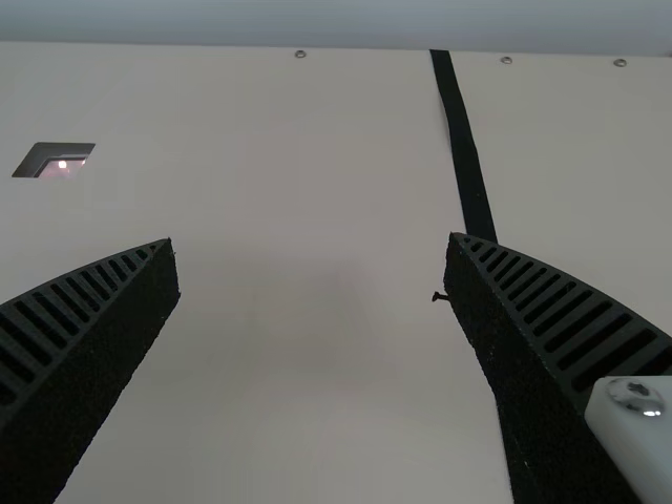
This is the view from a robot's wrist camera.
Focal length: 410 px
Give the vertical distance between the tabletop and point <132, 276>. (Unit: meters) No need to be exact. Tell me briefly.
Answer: Relative to the tabletop, the height of point <132, 276> is 0.19 meters.
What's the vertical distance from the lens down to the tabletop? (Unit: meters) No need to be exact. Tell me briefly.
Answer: The lens's height over the tabletop is 0.27 meters.
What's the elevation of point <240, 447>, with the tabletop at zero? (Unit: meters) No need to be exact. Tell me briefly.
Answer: Point <240, 447> is 0.00 meters above the tabletop.
